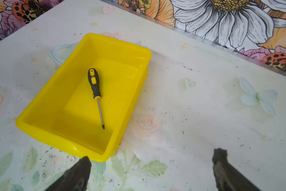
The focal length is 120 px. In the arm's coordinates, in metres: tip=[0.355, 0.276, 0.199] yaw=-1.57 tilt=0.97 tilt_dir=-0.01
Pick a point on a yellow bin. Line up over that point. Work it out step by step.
Yellow bin: pixel (40, 109)
Going straight down, the gripper lands at: (148, 162)
Error right in the image ≈ -0.217 m
Error up in the image ≈ 0.089 m
Image right, in the arm's axes = (cos(yaw), sin(yaw)) = (cos(-1.57), sin(-1.57)) = (0.001, -1.000)
Image up, in the arm's axes = (-sin(yaw), cos(yaw)) = (1.000, 0.001)
Move = error right × image right + error up × image up = -0.217 × (0.001, -1.000) + 0.089 × (1.000, 0.001) = (0.089, 0.217) m
New position = tip + move = (0.355, 0.276) + (0.089, 0.217) = (0.444, 0.493) m
Length of the move = √(0.089² + 0.217²) = 0.235 m
Lined up before the move (within 0.02 m)? 0.235 ≥ 0.02, so no
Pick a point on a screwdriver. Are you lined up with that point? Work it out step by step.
Screwdriver: pixel (96, 93)
Going straight down, the gripper lands at: (148, 162)
Error right in the image ≈ -0.133 m
Error up in the image ≈ 0.144 m
Image right, in the arm's axes = (cos(yaw), sin(yaw)) = (cos(-1.57), sin(-1.57)) = (0.001, -1.000)
Image up, in the arm's axes = (-sin(yaw), cos(yaw)) = (1.000, 0.001)
Move = error right × image right + error up × image up = -0.133 × (0.001, -1.000) + 0.144 × (1.000, 0.001) = (0.144, 0.133) m
New position = tip + move = (0.355, 0.276) + (0.144, 0.133) = (0.499, 0.409) m
Length of the move = √(0.144² + 0.133²) = 0.196 m
Lined up (within 0.02 m)? 0.196 ≥ 0.02, so no
